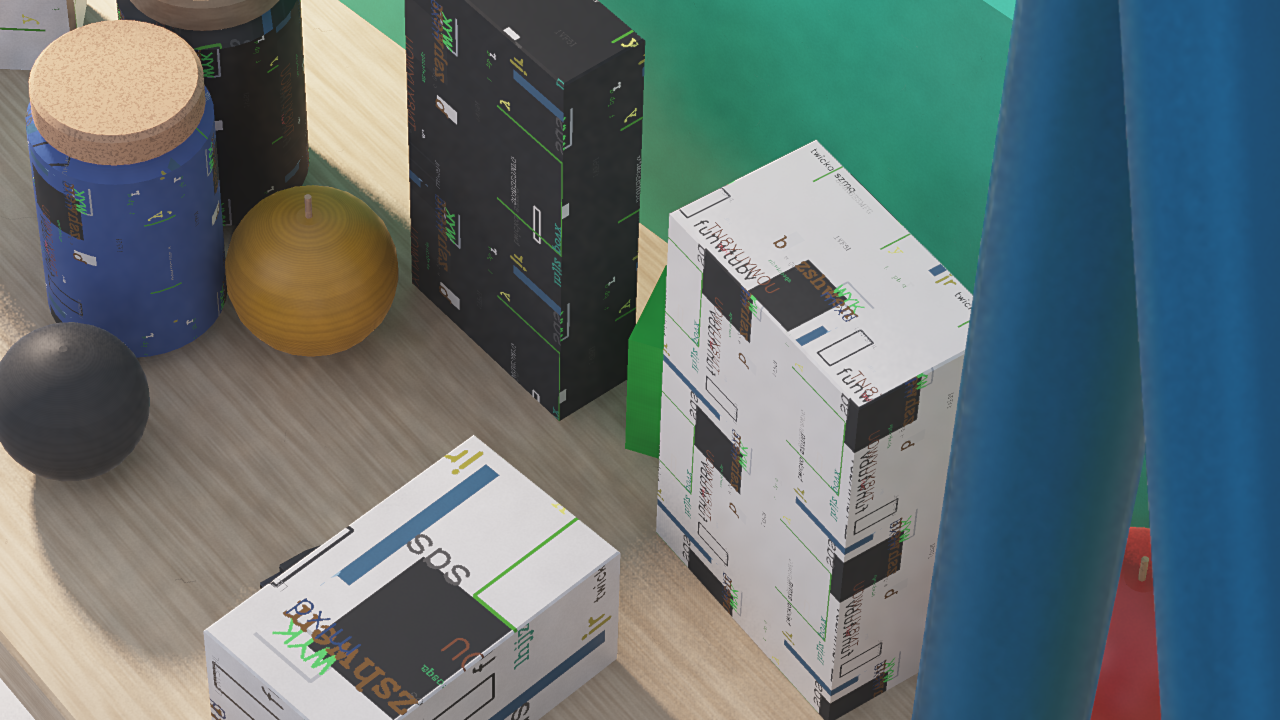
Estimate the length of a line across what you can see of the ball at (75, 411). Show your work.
Actual size ~ 5.6 cm
Opposite edges: (75, 322), (75, 480)
Size in the image = 480 - 322 = 158 px
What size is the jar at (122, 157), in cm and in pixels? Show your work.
Actual size ~ 12.7 cm
Opposite edges: (112, 20), (138, 356)
Size in the image = sqrt((138 - 112)**2 + (356 - 20)**2) = 337 px
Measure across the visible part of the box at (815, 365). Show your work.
Actual size ~ 19.4 cm
Opposite edges: (802, 695), (825, 149)
Size in the image = sqrt((825 - 802)**2 + (695 - 149)**2) = 546 px
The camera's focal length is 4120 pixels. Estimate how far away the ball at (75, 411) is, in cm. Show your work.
Distance = focal length * actual size / size in the image = 4120 * 5.6 / 158 = 146.0 cm
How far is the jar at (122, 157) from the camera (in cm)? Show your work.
Distance = focal length * actual size / size in the image = 4120 * 12.7 / 337 = 155.3 cm
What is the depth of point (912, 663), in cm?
142.1
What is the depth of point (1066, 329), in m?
0.917
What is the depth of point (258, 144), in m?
1.527
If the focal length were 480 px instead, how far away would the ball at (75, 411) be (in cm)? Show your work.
Distance = focal length * actual size / size in the image = 480 * 5.6 / 158 = 17.0 cm
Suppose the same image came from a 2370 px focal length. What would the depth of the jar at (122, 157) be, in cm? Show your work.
Distance = focal length * actual size / size in the image = 2370 * 12.7 / 337 = 89.3 cm
